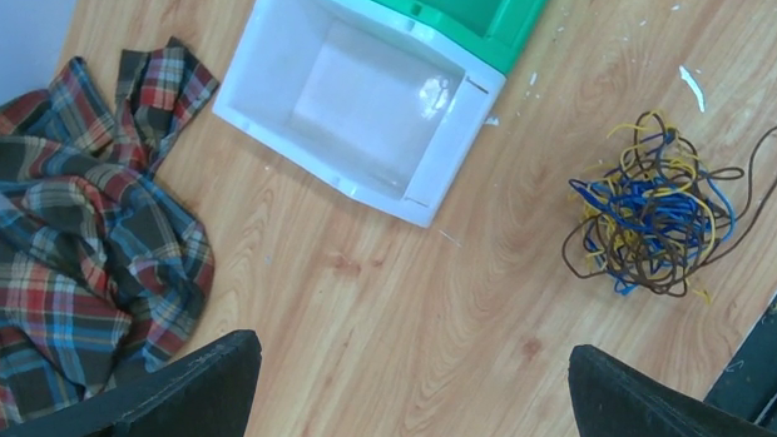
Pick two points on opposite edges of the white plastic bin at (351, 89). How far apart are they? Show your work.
Physical span ≈ 18.5 cm
Edges: (243, 35), (466, 152)
Apparent span = sqrt((466 - 243)^2 + (152 - 35)^2) = 252 px
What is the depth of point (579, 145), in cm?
38.5
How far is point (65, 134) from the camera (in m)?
0.559
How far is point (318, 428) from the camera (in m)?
0.482
